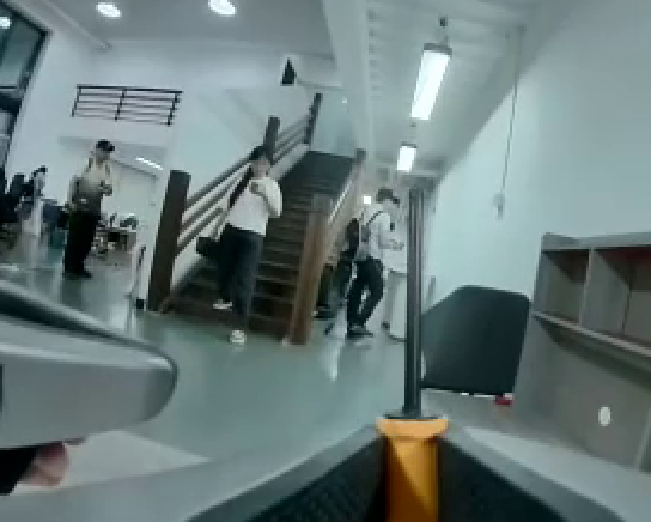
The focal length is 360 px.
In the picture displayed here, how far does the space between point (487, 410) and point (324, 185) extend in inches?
151.61

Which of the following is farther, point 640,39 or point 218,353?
point 218,353

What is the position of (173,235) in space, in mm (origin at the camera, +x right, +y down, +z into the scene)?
(-1390, -223, 3329)

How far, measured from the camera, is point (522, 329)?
1133 millimetres

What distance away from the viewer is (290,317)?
3.292 metres

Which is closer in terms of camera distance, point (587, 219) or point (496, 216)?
point (587, 219)

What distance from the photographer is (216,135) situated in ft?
12.861

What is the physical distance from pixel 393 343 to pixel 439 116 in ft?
8.237

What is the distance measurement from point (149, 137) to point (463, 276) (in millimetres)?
5164

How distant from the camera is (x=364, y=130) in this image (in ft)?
13.757

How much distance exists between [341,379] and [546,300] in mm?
1637

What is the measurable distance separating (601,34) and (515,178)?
90.0 cm

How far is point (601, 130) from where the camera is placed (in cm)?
89.7

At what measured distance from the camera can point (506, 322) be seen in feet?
3.733

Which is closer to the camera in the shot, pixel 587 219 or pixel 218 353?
pixel 587 219

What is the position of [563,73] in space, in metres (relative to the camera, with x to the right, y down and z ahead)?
(0.997, -0.843, 1.235)

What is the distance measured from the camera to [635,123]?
2.367ft

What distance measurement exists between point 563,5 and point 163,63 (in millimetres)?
5488

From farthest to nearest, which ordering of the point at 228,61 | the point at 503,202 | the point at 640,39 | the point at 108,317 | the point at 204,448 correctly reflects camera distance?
1. the point at 228,61
2. the point at 108,317
3. the point at 503,202
4. the point at 204,448
5. the point at 640,39

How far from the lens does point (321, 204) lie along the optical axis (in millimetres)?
3008

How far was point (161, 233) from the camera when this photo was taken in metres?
3.254

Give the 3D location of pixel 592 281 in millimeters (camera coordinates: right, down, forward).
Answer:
(631, 52, 707)

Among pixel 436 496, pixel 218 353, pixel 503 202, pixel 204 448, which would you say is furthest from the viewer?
pixel 218 353
